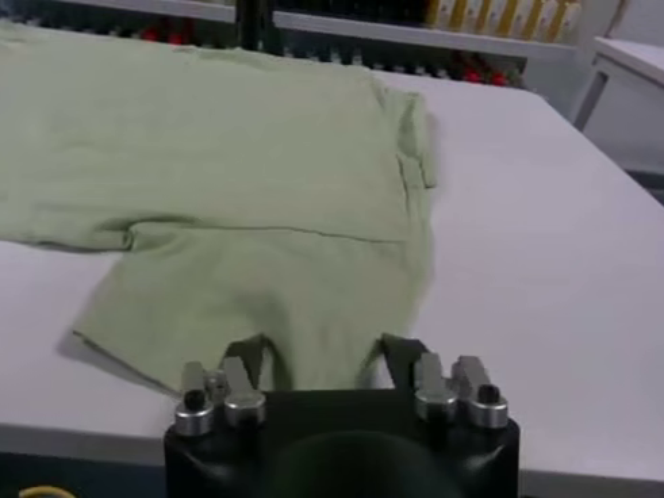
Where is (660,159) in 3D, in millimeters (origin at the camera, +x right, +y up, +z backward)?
(1602, 438, -2233)

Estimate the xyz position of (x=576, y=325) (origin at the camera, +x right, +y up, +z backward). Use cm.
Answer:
(16.2, -5.1, -30.0)

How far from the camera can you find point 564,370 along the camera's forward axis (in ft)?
0.886

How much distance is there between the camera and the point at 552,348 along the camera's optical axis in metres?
0.281

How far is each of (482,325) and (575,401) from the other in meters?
0.065

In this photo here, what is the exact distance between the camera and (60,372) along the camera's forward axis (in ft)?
0.706

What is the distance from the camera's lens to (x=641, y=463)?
0.231 meters

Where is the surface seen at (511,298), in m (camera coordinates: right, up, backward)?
(0.123, -0.034, -0.312)

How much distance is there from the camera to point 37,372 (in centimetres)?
21.3

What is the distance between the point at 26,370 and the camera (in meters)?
0.213

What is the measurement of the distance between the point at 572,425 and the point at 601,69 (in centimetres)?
122.3

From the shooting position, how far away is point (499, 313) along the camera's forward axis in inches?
11.73

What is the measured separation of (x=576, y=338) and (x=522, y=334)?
1.44 inches

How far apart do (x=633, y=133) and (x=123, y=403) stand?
2536 mm

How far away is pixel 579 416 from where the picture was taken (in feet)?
0.808

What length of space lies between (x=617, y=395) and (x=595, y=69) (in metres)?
1.203

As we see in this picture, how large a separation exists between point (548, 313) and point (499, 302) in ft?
0.108

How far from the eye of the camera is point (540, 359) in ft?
0.897
